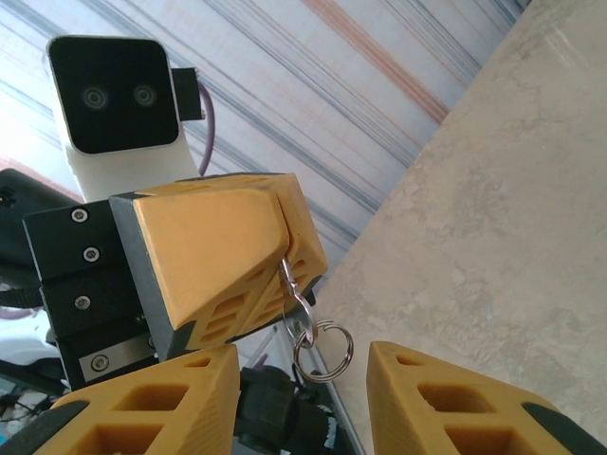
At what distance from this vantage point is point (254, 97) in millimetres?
658

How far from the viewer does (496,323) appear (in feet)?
1.24

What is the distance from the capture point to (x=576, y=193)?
1.249 ft

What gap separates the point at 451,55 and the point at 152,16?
1.774 ft

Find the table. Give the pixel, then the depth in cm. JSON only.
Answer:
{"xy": [493, 237], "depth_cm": 43.9}

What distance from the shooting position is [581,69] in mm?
462

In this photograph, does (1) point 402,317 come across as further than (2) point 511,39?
No

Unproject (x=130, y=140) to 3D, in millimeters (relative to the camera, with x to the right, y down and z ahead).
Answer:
(-65, -32, 138)

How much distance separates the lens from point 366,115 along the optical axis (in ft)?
2.32

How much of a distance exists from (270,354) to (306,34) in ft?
1.99

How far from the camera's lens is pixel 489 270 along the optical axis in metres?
0.42

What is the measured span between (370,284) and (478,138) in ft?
0.91

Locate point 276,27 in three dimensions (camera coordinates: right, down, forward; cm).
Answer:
(-4.9, -34.1, 63.3)

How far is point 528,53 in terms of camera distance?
0.57 metres

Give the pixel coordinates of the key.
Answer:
[288,282]

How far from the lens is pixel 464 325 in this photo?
0.41 m

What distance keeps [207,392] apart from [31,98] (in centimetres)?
71.2

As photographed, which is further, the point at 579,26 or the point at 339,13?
the point at 339,13

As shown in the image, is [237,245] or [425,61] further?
[425,61]
